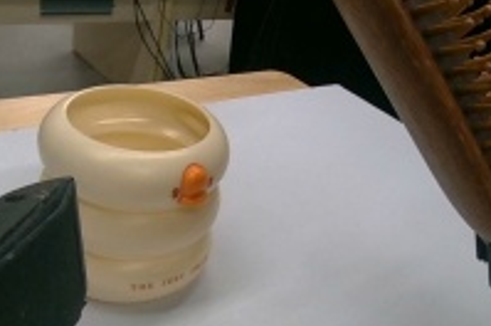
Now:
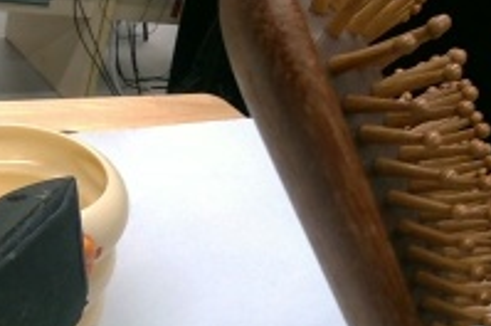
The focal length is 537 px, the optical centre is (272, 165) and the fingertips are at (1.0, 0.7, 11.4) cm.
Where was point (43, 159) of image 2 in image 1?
[152, 116]
